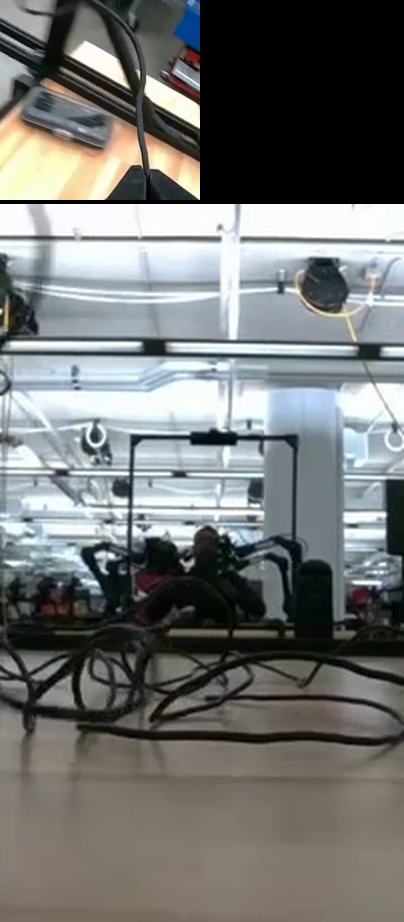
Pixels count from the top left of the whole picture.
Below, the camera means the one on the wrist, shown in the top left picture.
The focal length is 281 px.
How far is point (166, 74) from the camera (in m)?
2.102
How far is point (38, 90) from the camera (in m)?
0.491
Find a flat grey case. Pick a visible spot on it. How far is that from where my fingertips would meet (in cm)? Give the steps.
Where the fingertips would meet: pixel (147, 178), depth ≈ 10.9 cm
Flat grey case: pixel (64, 117), depth ≈ 47.6 cm
Forward = object depth − fingertip depth = 47.6 − 10.9 = 36.7 cm
Right of the fingertips ≈ -10.5 cm
Down from the fingertips ≈ -4.2 cm
Straight-line distance = √(forward² + right² + down²) = √(36.7² + (-10.5)² + (-4.2)²) = 38.4 cm
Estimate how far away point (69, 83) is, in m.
0.549
